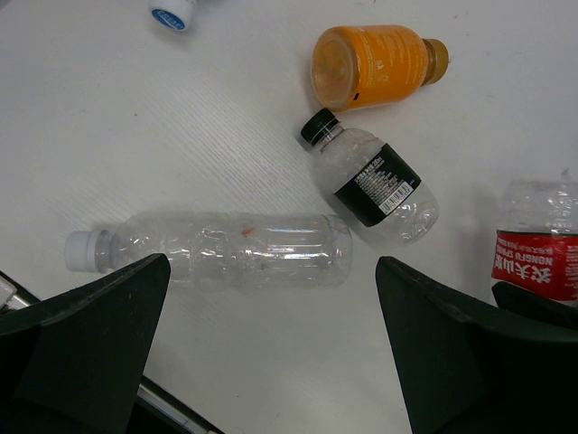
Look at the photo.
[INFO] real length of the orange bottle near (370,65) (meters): 0.122
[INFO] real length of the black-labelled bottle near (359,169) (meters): 0.134
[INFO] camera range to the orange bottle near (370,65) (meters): 0.254
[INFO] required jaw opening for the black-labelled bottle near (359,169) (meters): 0.059
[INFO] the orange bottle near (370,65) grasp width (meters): 0.057
